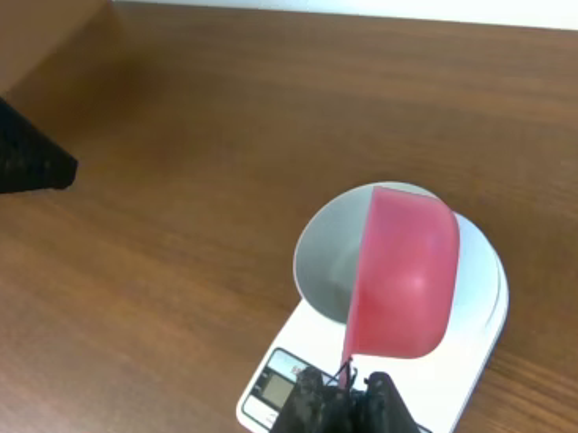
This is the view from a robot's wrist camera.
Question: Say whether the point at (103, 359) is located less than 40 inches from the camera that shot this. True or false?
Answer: true

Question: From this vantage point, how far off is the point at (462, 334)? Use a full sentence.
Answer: The camera is separated from the point at (462, 334) by 13.6 inches.

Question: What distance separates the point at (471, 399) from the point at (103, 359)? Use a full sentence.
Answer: The 3D distance between the point at (471, 399) and the point at (103, 359) comes to 13.2 inches.

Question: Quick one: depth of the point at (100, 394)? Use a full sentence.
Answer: Seen from the camera, the point at (100, 394) lies at a depth of 18.8 inches.

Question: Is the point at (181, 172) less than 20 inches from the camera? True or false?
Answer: false

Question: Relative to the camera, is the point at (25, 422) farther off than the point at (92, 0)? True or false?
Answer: false

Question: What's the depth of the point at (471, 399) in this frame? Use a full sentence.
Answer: The point at (471, 399) sits 13.8 inches from the camera.

